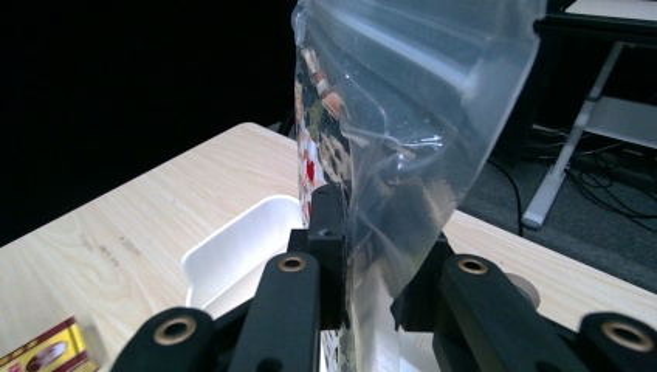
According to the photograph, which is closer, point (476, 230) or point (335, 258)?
point (335, 258)

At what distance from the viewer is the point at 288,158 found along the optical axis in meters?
0.570

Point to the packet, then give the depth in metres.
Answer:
(47, 352), 0.311 metres

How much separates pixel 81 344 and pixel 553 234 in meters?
1.385

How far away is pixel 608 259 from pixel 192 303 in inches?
52.80

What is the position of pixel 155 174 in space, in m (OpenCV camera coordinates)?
(-0.288, -0.019, 0.560)

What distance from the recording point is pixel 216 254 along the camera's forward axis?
0.325 meters

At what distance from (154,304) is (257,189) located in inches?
8.19

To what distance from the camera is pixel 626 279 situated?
106.2cm

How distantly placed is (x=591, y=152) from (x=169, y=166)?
173.4 centimetres

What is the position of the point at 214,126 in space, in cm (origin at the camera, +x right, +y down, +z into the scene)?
(-45.4, -23.8, 134.2)

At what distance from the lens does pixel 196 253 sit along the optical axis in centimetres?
30.9

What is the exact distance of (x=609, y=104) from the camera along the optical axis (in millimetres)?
1208

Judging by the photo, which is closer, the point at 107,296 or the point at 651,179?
the point at 107,296

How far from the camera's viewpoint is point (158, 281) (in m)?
0.394

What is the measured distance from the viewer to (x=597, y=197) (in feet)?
4.394

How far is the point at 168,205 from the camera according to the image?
1.635ft

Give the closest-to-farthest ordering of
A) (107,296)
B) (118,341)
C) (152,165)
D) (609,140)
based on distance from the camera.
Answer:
(118,341) → (107,296) → (152,165) → (609,140)
